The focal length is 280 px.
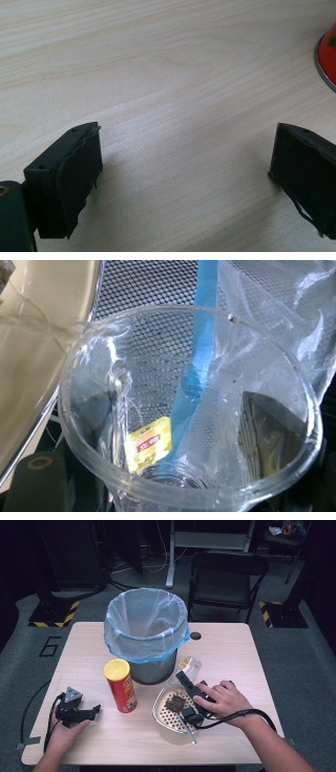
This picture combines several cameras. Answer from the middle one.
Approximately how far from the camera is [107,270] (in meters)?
0.212

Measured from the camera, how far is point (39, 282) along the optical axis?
0.106 meters

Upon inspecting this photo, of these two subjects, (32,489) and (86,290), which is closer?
(32,489)

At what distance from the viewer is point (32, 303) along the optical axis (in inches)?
4.23

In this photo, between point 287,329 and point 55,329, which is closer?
point 55,329

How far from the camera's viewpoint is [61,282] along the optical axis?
0.108 meters

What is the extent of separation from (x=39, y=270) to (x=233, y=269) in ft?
0.479

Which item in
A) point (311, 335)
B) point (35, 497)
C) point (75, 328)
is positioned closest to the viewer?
point (35, 497)

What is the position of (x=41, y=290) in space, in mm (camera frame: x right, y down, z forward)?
(-49, -37, 107)

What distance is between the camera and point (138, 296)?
0.693ft

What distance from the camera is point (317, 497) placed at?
7.4 centimetres

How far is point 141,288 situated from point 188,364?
4.04 inches

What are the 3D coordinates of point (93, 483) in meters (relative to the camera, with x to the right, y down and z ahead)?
(-0.020, 0.026, 0.074)

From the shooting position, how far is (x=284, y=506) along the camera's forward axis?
78mm

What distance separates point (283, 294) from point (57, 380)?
7.23 inches

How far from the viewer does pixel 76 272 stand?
0.108 metres

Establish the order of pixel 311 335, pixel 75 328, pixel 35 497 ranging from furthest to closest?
pixel 311 335
pixel 75 328
pixel 35 497

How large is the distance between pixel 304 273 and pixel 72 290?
0.186m

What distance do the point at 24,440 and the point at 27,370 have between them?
0.027 metres

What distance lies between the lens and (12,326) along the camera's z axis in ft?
0.340

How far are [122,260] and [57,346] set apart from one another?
5.83 inches

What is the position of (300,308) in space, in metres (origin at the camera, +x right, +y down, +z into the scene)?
(0.095, -0.056, 0.207)

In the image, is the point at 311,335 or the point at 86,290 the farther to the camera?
the point at 311,335
